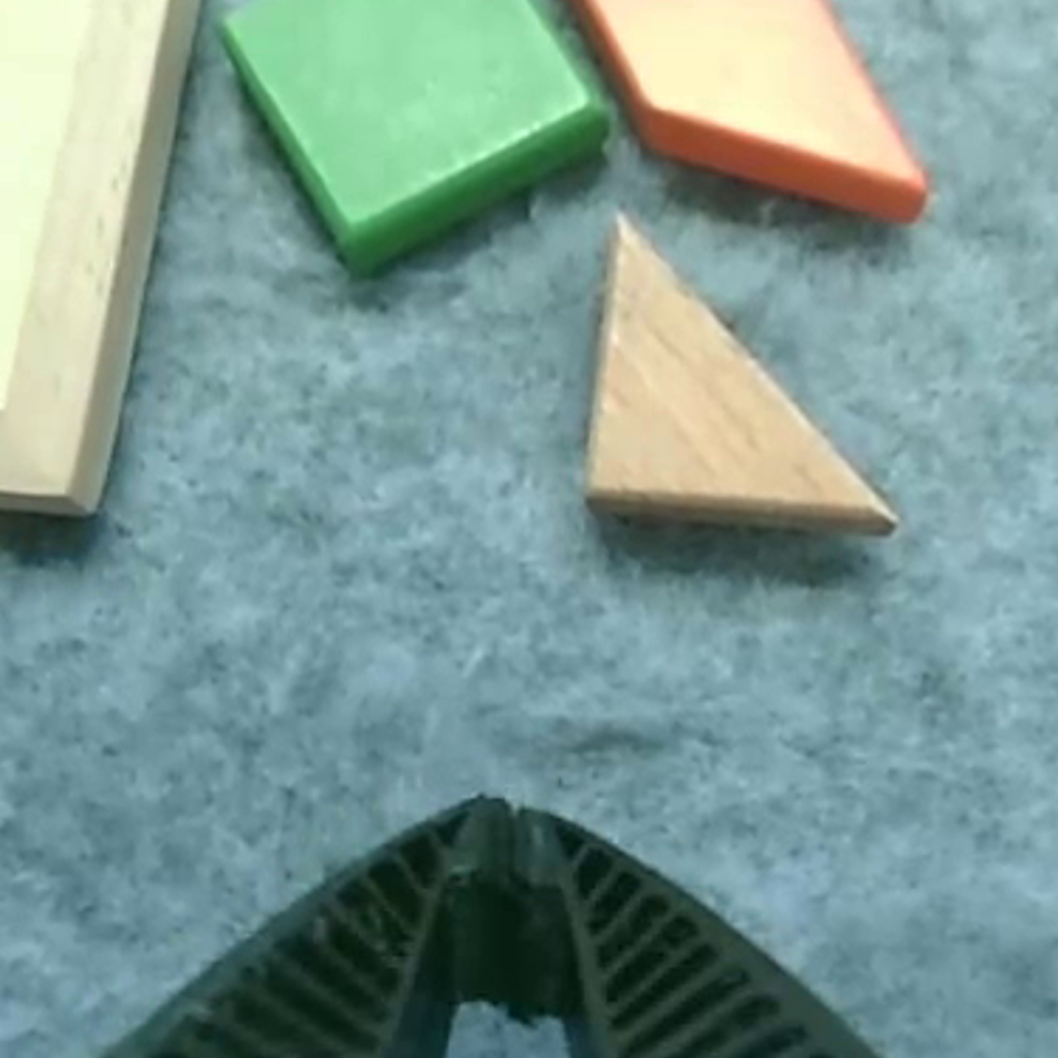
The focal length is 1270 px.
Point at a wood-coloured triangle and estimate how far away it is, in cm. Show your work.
Position in the image: (701, 413)
Endpoints: (604, 510), (760, 368)
Span in the image = sqrt((760 - 604)**2 + (510 - 368)**2) = 211 px
True span ~ 2.4 cm
Distance = focal length * true span / span in the image = 1270 * 2.4 / 211 = 14.4 cm
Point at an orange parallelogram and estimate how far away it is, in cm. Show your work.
Position in the image: (729, 55)
Endpoints: (629, 120), (829, 9)
Span in the image = sqrt((829 - 629)**2 + (120 - 9)**2) = 229 px
True span ~ 2.8 cm
Distance = focal length * true span / span in the image = 1270 * 2.8 / 229 = 15.5 cm
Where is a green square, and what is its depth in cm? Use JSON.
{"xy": [413, 86], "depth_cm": 15.3}
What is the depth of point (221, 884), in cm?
14.3
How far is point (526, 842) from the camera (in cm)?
12.2
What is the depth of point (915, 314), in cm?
15.6
